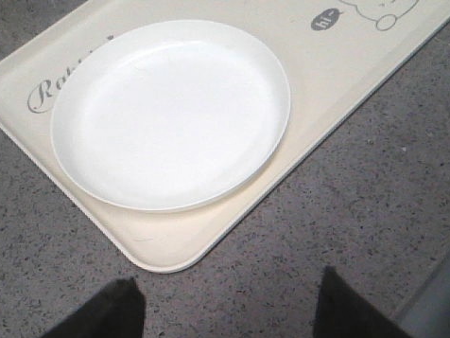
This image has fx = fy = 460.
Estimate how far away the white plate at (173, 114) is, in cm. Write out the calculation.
Real size: about 18.3 cm
Edge pixels: (52, 145), (288, 86)
Apparent size = sqrt((288 - 52)^2 + (145 - 86)^2) = 243 px
Depth = focal length * real size / apparent size = 460 * 18.3 / 243 = 34.6 cm
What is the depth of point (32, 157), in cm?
35.7
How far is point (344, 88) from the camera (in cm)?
36.6
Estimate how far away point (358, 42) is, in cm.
38.6
